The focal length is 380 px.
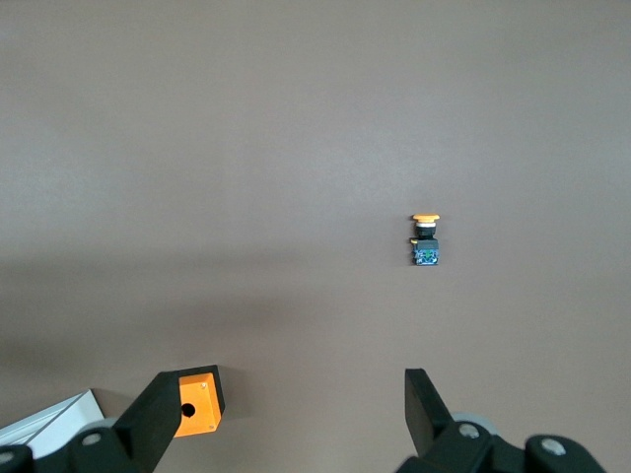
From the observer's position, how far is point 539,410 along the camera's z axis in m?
0.62

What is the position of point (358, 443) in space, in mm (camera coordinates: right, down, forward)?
(67, 340, 626)

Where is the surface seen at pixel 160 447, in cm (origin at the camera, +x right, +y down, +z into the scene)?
(-5.4, 7.1, 12.9)

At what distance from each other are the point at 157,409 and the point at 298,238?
1.555ft

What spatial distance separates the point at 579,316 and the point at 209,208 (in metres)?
0.61

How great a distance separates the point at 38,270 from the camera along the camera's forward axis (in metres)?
0.60

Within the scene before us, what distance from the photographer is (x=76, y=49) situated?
570 millimetres

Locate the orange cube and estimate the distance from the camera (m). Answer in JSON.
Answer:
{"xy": [197, 402], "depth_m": 0.554}

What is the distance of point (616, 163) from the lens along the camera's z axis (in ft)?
1.93

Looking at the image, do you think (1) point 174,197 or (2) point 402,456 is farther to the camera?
(2) point 402,456

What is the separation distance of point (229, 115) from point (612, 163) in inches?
23.58

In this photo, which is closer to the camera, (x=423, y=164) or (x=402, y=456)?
(x=423, y=164)

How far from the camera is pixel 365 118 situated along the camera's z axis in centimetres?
58.1

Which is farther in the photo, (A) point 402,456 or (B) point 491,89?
(A) point 402,456

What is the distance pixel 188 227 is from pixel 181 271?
0.07m

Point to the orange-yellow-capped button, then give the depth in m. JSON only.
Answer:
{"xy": [426, 239], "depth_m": 0.575}

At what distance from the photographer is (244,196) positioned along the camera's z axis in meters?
0.59

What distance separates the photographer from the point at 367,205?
594mm

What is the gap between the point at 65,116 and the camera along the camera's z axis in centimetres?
57.8
